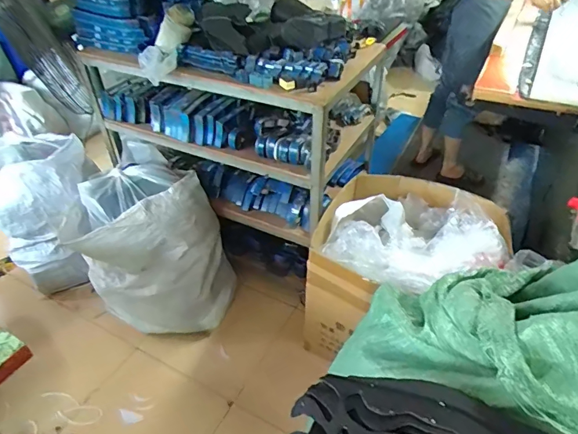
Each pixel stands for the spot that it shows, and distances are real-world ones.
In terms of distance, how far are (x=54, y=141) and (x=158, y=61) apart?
2.030ft

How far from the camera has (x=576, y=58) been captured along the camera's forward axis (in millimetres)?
1462

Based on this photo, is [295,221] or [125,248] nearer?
[125,248]

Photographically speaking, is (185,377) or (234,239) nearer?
(185,377)

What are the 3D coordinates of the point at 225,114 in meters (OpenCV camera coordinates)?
(-0.249, -0.406, 1.636)

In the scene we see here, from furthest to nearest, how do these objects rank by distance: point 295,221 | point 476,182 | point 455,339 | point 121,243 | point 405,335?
point 476,182 → point 295,221 → point 121,243 → point 405,335 → point 455,339

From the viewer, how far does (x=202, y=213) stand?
5.626 feet

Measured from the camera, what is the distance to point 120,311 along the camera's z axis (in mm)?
1677

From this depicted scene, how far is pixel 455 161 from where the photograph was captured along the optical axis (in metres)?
2.33

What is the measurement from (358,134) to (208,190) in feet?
2.24

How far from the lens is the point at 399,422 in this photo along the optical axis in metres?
0.50

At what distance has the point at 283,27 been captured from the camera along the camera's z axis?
4.593ft

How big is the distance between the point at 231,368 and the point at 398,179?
3.222 feet

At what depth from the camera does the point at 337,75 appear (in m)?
1.37

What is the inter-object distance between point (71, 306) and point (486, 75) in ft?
6.12

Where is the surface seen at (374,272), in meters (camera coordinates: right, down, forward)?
(0.267, 0.175, 1.302)

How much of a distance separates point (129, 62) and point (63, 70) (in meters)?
0.34

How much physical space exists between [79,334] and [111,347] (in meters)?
0.15

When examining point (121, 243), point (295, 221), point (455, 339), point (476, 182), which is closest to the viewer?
point (455, 339)

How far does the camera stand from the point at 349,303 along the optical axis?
1451 millimetres

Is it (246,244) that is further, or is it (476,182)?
(476,182)

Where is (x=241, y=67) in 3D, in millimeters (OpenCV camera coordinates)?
(-157, -496, 1373)

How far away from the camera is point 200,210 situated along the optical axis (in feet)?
5.60
